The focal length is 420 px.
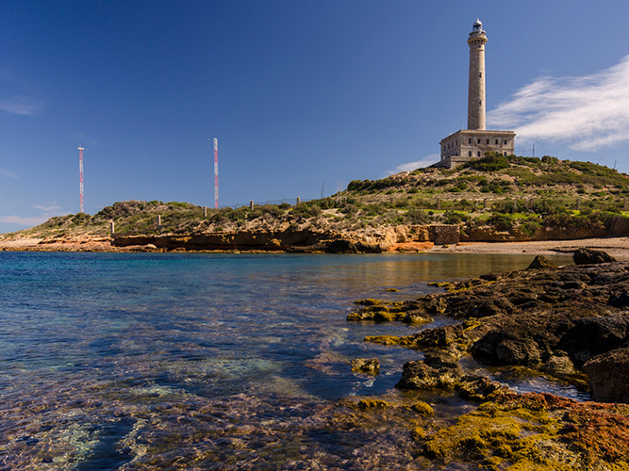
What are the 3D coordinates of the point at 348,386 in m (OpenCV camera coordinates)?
(0.51, 2.23, 6.08)

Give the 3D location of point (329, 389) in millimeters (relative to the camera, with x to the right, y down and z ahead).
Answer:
(225, 2229, 5992)

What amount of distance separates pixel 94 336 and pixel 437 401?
788cm

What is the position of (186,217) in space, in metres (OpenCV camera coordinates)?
(-21.25, -3.04, 70.28)

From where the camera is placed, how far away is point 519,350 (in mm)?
7011

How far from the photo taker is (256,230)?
176 feet

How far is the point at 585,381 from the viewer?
19.3 ft

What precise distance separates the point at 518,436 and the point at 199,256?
145 feet

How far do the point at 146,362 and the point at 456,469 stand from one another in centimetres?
580

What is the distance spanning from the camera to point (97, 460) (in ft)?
14.0

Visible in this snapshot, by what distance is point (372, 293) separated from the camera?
15952 mm

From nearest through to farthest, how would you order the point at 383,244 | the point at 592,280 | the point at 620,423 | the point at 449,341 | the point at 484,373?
the point at 620,423 < the point at 484,373 < the point at 449,341 < the point at 592,280 < the point at 383,244

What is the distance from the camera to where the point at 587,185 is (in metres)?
73.2

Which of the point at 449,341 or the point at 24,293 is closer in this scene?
the point at 449,341

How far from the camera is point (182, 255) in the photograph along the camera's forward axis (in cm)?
4802

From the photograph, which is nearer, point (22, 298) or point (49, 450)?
point (49, 450)

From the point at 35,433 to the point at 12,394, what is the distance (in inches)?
67.2

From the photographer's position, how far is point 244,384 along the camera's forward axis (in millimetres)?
6317

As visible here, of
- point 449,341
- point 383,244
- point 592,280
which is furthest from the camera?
point 383,244

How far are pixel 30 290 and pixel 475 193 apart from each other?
64154 millimetres

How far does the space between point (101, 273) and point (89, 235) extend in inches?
2166

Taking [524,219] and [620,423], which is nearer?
[620,423]

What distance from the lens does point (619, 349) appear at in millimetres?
5271
